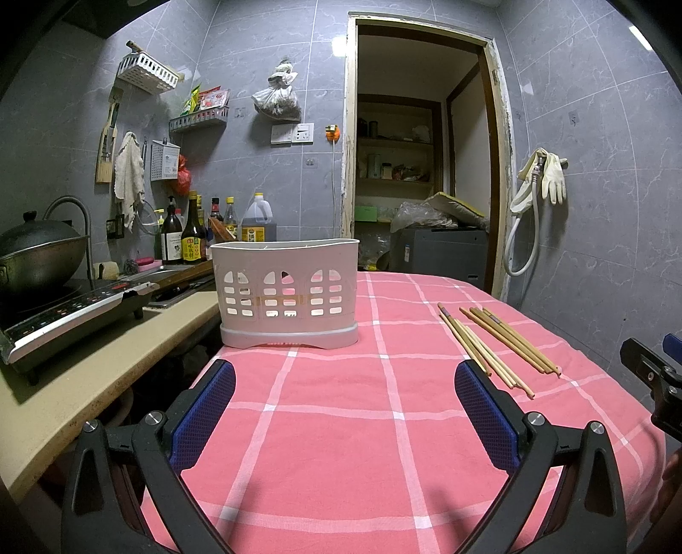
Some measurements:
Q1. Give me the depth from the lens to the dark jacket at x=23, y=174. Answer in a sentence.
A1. I'd need a view that shows the dark jacket, and this one doesn't.

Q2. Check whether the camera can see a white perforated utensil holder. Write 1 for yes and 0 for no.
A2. 1

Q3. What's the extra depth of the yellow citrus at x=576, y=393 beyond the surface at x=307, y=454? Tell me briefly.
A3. I can't spot any yellow citrus.

